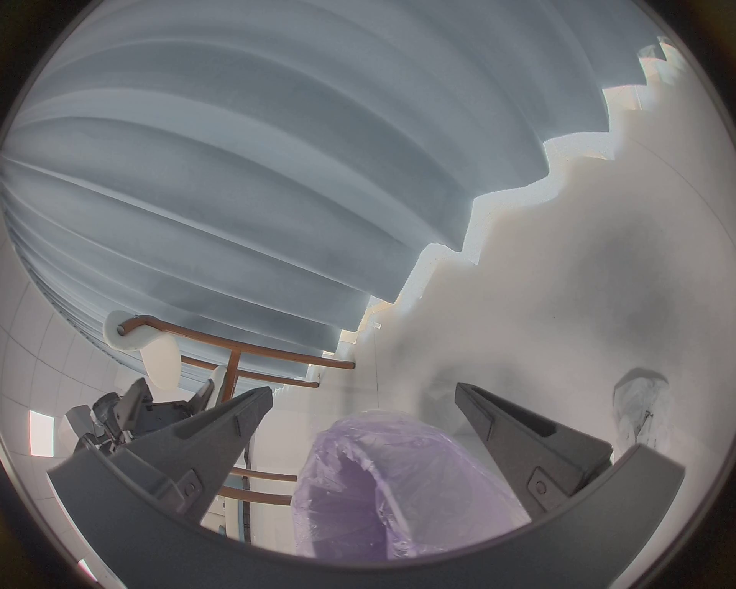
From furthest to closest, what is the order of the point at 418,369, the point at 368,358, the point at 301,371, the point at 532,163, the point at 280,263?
the point at 301,371
the point at 368,358
the point at 280,263
the point at 418,369
the point at 532,163

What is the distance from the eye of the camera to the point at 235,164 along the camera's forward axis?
0.944ft

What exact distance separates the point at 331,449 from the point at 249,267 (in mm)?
472

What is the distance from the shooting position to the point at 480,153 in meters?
0.266

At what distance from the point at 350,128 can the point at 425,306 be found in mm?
400

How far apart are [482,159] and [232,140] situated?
43.2 cm

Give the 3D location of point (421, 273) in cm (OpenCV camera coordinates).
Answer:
(14.5, -5.9, 52.4)

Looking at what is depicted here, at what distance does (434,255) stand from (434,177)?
20.9 centimetres

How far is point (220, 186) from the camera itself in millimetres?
292

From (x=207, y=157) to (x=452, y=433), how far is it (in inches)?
27.05

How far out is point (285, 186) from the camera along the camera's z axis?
13.32 inches

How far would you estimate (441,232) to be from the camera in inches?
13.78

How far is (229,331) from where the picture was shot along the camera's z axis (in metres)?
0.676

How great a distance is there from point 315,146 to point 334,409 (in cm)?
78.4

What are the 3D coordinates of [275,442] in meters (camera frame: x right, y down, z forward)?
(-0.718, 1.135, 1.244)

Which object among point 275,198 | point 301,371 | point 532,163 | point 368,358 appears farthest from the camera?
point 301,371

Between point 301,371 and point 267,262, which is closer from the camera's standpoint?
point 267,262

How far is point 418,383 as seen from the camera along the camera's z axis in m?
0.418

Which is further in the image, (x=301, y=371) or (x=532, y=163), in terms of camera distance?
(x=301, y=371)

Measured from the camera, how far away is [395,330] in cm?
55.2

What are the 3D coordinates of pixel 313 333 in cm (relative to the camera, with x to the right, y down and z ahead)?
(-20.0, 13.9, 70.9)

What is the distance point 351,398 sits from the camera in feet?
2.051

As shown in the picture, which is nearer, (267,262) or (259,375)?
(267,262)
